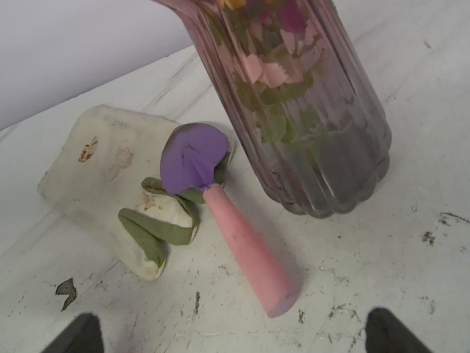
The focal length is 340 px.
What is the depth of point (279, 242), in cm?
25.9
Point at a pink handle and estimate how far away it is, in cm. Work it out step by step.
Position in the image: (269, 280)
Opposite edges: (213, 184), (287, 310)
Size in pixels = sqrt((287 - 213)^2 + (310 - 184)^2) = 146 px
True size ≈ 10.2 cm
Depth = focal length * true size / size in pixels = 340 * 10.2 / 146 = 23.8 cm
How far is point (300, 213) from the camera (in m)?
0.249
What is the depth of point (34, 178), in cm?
46.4
